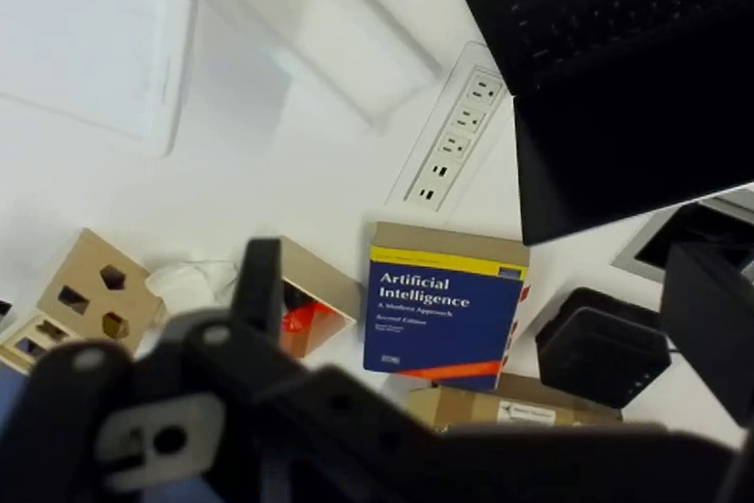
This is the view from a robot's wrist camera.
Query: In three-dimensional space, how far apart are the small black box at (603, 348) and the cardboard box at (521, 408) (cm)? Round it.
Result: Roughly 14 centimetres.
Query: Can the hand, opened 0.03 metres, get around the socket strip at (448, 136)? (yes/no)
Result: No.
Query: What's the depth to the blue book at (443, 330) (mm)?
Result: Roughly 870 millimetres.
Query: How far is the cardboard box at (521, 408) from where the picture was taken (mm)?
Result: Roughly 917 millimetres.
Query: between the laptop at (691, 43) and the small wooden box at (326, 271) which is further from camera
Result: The small wooden box.
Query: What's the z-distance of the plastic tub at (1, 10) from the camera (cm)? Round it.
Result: Roughly 62 centimetres.
